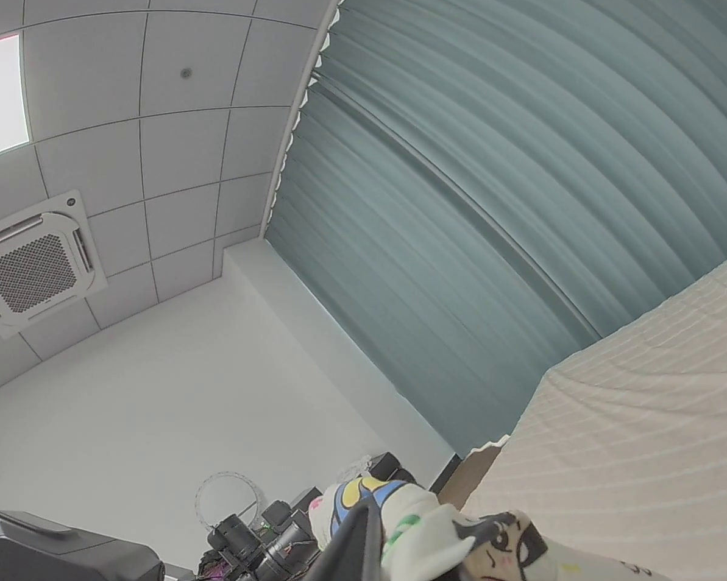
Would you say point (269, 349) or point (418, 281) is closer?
point (418, 281)

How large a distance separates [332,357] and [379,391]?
51.2cm

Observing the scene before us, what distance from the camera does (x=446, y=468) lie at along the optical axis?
93.54 inches

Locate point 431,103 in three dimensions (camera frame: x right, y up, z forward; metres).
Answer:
(0.367, 1.067, 1.648)

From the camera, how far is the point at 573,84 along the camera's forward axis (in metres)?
1.146

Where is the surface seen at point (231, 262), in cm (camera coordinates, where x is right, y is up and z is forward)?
(-128.2, 28.9, 298.0)

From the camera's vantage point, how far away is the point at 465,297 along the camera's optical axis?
1942 millimetres

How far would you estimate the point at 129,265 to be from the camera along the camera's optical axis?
2.240m

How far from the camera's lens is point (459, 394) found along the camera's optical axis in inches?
88.35

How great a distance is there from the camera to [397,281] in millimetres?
2278

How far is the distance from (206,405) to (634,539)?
2.762 metres

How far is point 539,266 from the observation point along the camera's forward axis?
1.558 metres

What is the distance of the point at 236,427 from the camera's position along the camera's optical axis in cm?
232.9

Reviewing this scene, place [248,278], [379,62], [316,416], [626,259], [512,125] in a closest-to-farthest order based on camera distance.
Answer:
[626,259] → [512,125] → [379,62] → [316,416] → [248,278]

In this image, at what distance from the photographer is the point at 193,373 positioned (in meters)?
2.484

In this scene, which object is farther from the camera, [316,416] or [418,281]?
[316,416]

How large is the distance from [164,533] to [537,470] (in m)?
2.476

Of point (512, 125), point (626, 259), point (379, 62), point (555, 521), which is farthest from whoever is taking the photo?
point (379, 62)

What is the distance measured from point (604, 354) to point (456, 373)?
3.870 ft

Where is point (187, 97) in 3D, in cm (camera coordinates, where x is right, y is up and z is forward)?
(-106.8, 120.6, 166.1)

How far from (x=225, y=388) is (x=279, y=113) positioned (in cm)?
226.6

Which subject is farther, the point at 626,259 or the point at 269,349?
the point at 269,349

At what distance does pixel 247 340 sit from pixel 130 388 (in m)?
1.116
